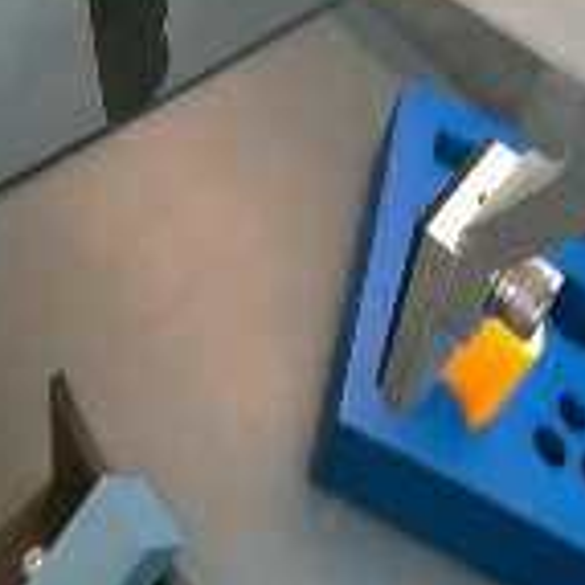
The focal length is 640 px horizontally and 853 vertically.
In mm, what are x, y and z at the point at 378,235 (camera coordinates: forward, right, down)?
(375, 48, -24)

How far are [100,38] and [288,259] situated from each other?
0.868ft

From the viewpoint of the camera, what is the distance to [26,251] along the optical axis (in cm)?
36.0

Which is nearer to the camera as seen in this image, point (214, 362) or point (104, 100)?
point (104, 100)

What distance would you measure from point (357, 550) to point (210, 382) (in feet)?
0.341

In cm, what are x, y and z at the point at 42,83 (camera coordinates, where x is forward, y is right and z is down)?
(39.0, -15.6, -9.8)

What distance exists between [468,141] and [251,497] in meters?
0.237

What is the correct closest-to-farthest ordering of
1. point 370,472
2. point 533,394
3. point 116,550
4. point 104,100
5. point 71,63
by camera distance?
point 104,100, point 116,550, point 370,472, point 533,394, point 71,63

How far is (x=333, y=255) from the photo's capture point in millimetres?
430

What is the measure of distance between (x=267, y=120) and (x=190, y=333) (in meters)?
0.163

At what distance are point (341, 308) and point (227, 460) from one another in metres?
0.115

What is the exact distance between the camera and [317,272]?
418 millimetres

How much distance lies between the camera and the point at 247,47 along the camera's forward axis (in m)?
0.510

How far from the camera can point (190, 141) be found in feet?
1.454

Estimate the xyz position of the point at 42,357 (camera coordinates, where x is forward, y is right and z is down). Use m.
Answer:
(0.331, -0.134, 0.026)

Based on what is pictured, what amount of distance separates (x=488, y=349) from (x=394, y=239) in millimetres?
86

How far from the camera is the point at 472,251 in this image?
0.105 meters

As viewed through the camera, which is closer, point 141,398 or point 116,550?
point 116,550

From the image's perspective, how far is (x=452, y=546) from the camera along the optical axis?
13.37 inches

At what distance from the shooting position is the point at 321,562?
32.2 cm

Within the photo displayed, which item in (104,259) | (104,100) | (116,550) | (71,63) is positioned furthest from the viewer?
(71,63)

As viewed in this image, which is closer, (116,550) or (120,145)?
(116,550)

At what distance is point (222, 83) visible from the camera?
0.484m
